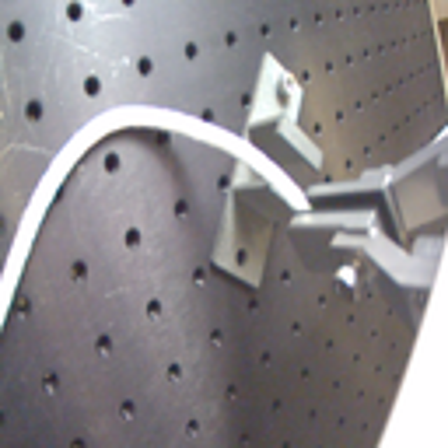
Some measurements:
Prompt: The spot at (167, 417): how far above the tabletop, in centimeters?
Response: 0.0 cm.

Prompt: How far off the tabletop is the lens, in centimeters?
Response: 14.3 cm.

